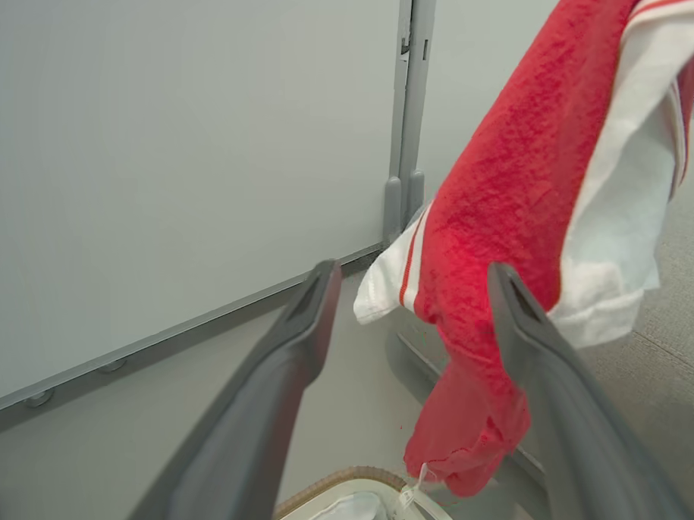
Does the camera see point (321, 157) from a shorter distance than point (547, 192)? Answer yes or no. Answer: No.
What's the camera's distance to point (122, 205)? I need it in centimeters. Answer: 53.3 centimetres.
Which is at a greater distance from the camera, point (639, 161) or point (136, 54)? Answer: Point (136, 54).
Pick the nearer of point (84, 296) and the hanging garment at (524, 183). Answer: The hanging garment at (524, 183).
does point (67, 215) sit further than 29 centimetres away from the lens
Answer yes or no. Answer: Yes.
